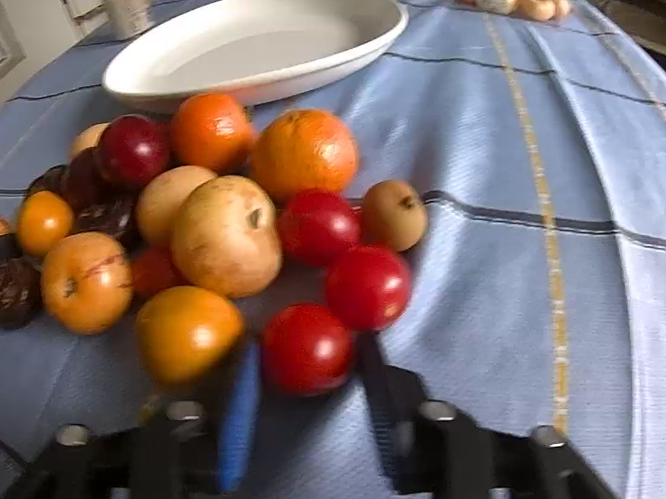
<question>Planning a pinch grasp on the red tomato at (306, 346): how wide is it, in inches?</question>
<answer>1.1</answer>
<question>closest to cam between the red tomato at (306, 346) and the white plate at (265, 45)?</question>
<answer>red tomato</answer>
